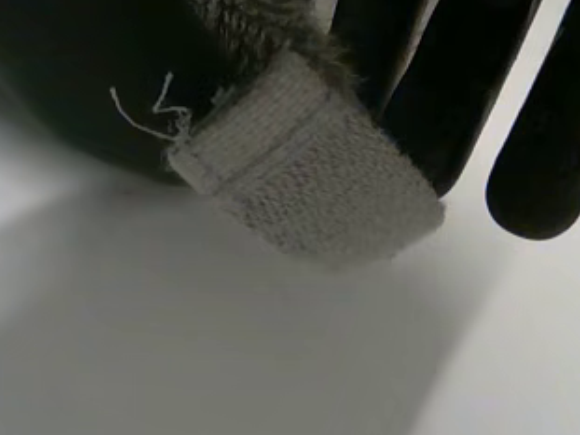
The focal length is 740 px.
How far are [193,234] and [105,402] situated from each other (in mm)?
46

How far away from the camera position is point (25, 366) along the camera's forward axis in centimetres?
12.8

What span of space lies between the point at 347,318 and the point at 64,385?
66mm

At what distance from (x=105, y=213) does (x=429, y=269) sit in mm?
85

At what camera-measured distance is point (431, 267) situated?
0.636 ft

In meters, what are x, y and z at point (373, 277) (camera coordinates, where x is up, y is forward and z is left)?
(-0.015, 0.182, -0.021)

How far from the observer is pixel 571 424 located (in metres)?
0.178

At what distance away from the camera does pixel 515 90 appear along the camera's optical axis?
0.289 meters

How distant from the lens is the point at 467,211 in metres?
0.218

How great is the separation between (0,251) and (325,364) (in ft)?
0.227

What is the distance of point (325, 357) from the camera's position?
158 millimetres

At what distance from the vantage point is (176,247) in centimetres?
16.0

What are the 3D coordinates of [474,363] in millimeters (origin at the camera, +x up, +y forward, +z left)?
(-35, 177, -45)

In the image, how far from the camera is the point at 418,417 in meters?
0.158

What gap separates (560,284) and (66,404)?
14.8cm

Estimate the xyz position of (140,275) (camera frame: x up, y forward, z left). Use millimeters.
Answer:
(-12, 152, 30)

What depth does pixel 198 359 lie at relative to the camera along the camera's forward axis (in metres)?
0.145
